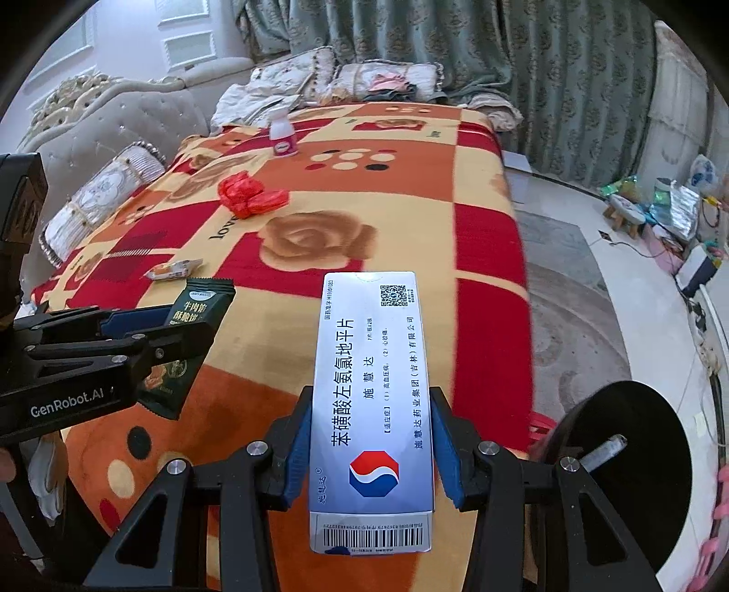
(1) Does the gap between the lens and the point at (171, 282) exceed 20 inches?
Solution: no
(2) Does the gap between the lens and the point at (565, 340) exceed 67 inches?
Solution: no
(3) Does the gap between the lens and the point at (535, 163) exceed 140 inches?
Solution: no
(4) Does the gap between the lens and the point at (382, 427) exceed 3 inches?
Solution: yes
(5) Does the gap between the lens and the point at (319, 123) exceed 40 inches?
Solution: no
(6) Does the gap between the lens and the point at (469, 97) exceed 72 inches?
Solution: no
